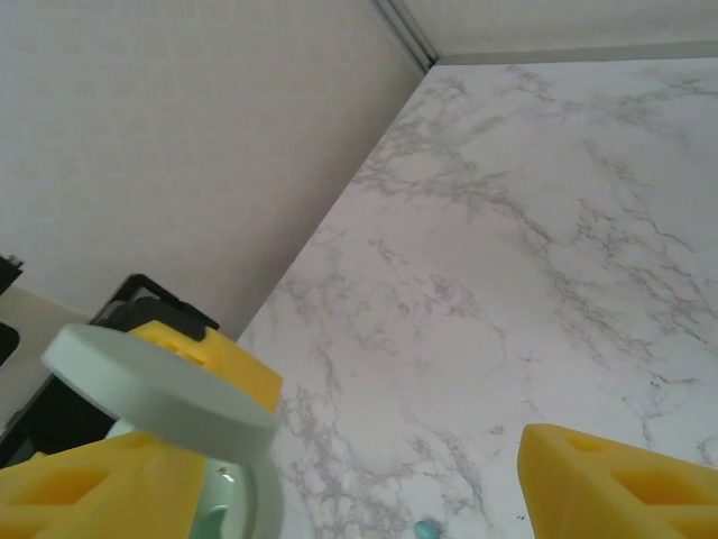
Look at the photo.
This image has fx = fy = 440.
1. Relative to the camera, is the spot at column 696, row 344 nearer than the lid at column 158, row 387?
No.
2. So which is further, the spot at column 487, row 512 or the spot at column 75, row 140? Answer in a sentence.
When the spot at column 487, row 512 and the spot at column 75, row 140 are compared by camera distance, the farther is the spot at column 75, row 140.
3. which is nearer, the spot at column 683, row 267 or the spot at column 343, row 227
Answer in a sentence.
From the camera's viewpoint, the closer of the spot at column 683, row 267 and the spot at column 343, row 227 is the spot at column 683, row 267.
